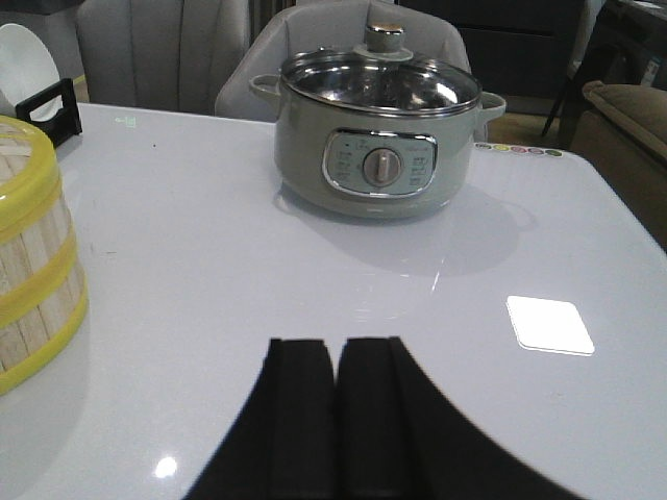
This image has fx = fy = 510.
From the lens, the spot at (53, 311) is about 39 cm away.
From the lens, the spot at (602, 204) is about 69 cm away.
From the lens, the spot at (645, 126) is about 128 cm away.
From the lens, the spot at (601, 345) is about 45 cm away.
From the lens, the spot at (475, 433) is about 8 cm away.
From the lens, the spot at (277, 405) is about 9 cm away.
